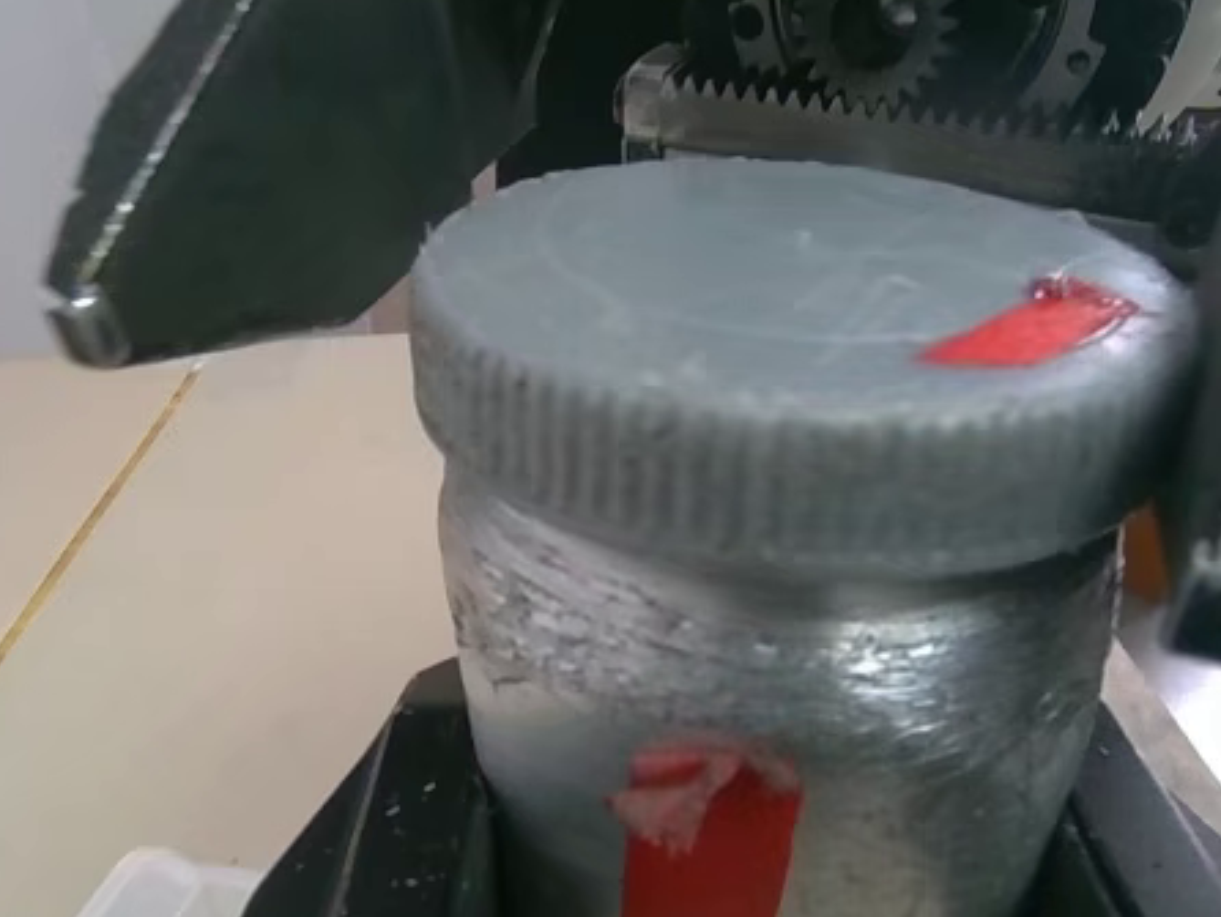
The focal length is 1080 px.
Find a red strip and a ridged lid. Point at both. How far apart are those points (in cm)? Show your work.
Red strip: pixel (707, 811), depth ~ 6.0 cm
Ridged lid: pixel (737, 359), depth ~ 5.3 cm
Difference in the image plane ~ 2.4 cm
Depth difference = 6.0 - 5.3 = 0.7 cm
Total distance = sqrt(difference in the image plane**2 + depth difference**2) = sqrt(2.4**2 + 0.7**2) = 2.5 cm
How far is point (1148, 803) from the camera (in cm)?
6.9
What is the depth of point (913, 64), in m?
0.094
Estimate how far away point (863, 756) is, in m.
0.057
